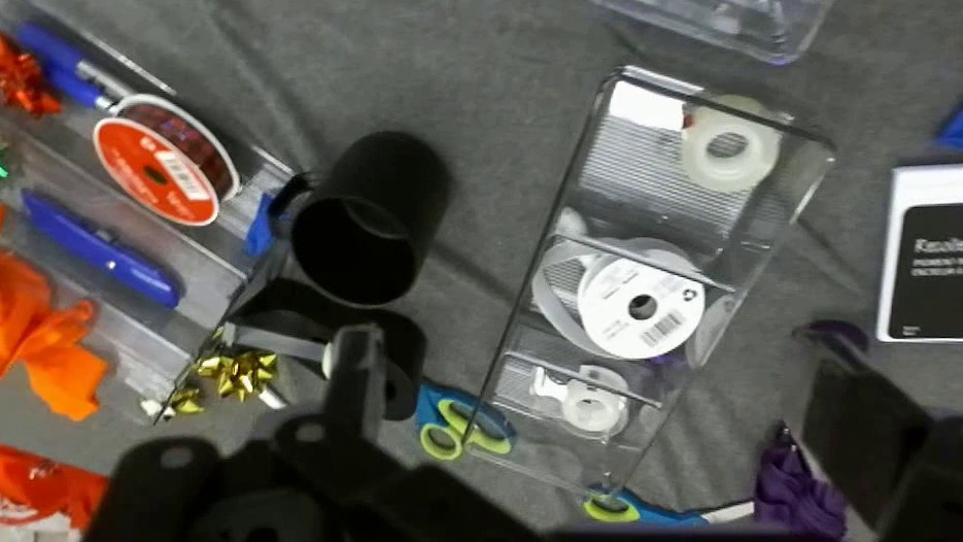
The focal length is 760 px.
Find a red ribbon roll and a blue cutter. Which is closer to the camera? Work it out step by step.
Red ribbon roll: pixel (158, 172), depth ≈ 52.4 cm
Blue cutter: pixel (101, 247), depth ≈ 58.4 cm
Depths: 52.4 < 58.4
Closer to the camera: red ribbon roll
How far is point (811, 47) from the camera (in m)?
0.412
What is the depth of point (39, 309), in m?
0.579
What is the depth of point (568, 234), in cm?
49.7
